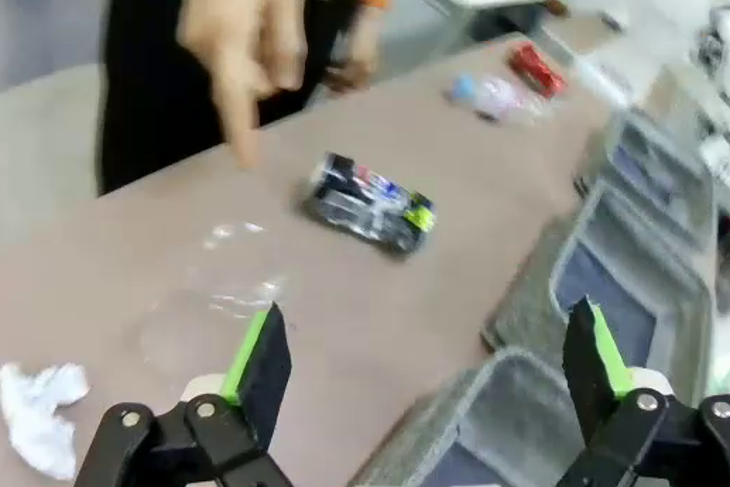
**Question:** Tell me how long the dark can is, end to end. Reply in plain English.
**Answer:** The true length of the dark can, not its pixel size, is 107 mm.

**Question:** Estimate depth: the dark can. Reply in plain English.
**Answer:** In this image, the depth of the dark can is roughly 439 mm.

**Question:** What is the distance between the camera and the cup? Reply in plain English.
**Answer:** The depth at the cup is 340 mm.

**Question:** check: width of the dark can < 38 mm? Write 1 for yes and 0 for no.
**Answer:** 0

